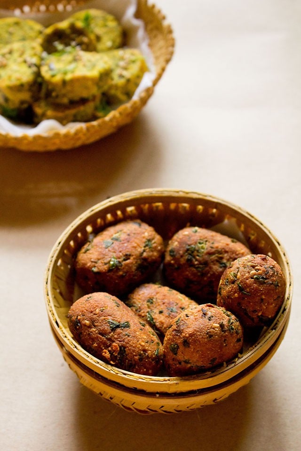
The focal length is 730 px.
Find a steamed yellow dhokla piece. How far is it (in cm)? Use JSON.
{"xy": [74, 75], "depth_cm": 57.0}
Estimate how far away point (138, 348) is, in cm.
42.5
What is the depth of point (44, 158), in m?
0.623
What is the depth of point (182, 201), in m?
0.504
